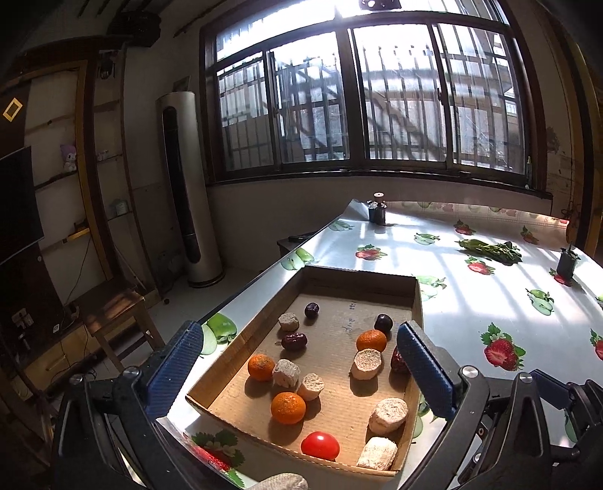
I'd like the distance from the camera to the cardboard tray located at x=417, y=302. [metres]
I'd estimate 0.30 metres.
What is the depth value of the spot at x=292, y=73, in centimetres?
The camera is 137 centimetres from the spot at x=292, y=73.
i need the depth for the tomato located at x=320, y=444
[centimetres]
The depth is 14 centimetres.
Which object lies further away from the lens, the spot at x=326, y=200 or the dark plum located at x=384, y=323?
The farther one is the spot at x=326, y=200.
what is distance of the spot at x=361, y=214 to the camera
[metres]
Approximately 0.76 metres.
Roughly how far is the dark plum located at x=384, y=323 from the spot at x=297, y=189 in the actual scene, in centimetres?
Looks like 140 centimetres.
